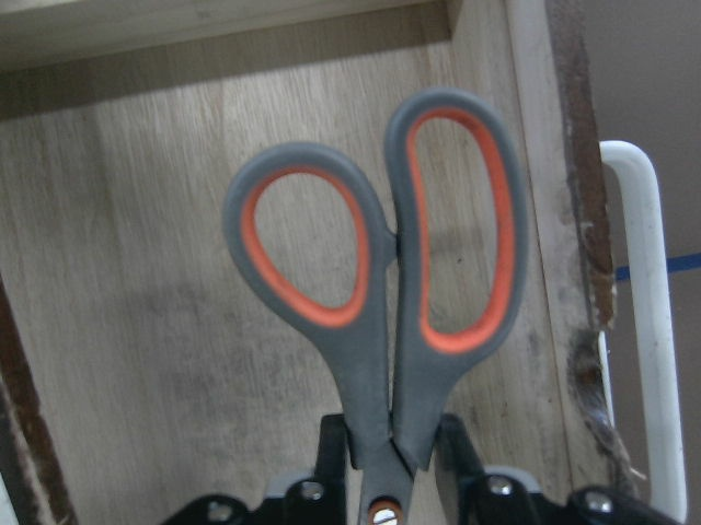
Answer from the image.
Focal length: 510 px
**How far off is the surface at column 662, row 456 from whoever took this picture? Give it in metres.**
Estimated at 0.217 metres.

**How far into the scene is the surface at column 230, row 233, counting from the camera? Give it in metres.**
The camera is 0.135 metres from the surface at column 230, row 233.

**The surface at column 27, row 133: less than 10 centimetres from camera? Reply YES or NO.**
NO

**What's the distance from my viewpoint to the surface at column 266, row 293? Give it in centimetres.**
Somewhere near 13.6 centimetres.

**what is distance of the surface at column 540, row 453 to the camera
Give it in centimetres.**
It's about 22.1 centimetres away.

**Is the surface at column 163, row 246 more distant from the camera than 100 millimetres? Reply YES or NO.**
YES

